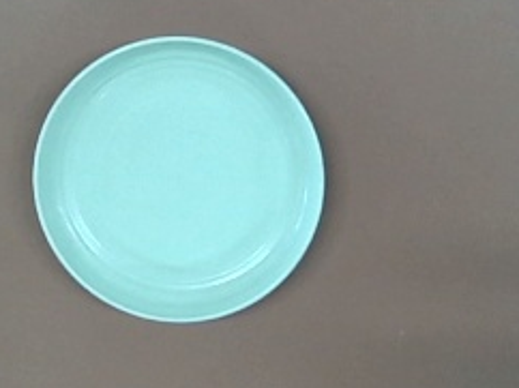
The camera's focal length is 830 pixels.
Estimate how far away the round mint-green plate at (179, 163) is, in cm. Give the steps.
Actual size ≈ 19.7 cm
Edge pixels: (35, 178), (322, 178)
Size in pixels = 322 − 35 = 287 px
Distance from the camera = focal length × actual size / size in pixels = 830 × 19.7 / 287 = 57.0 cm
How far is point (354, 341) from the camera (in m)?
0.609
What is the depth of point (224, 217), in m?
0.590
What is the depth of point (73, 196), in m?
0.587
